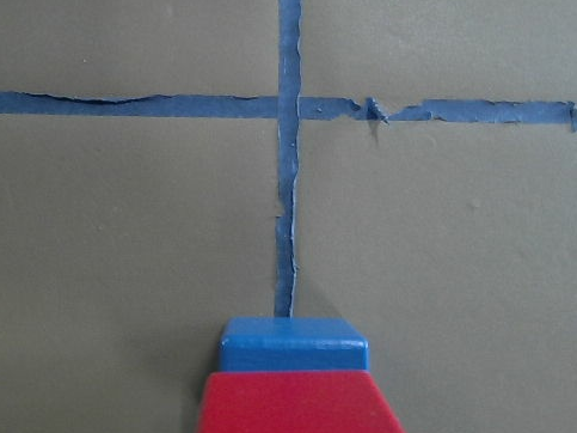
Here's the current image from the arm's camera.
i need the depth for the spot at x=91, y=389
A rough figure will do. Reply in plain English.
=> The spot at x=91, y=389 sits about 23 centimeters away.
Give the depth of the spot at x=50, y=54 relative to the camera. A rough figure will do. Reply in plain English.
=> 24 centimeters or so.
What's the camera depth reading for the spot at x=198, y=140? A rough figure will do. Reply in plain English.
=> That's 24 centimeters.
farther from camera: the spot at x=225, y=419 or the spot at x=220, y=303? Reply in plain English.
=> The farther one is the spot at x=220, y=303.
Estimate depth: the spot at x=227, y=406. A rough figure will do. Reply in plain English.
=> It's about 15 centimeters away.
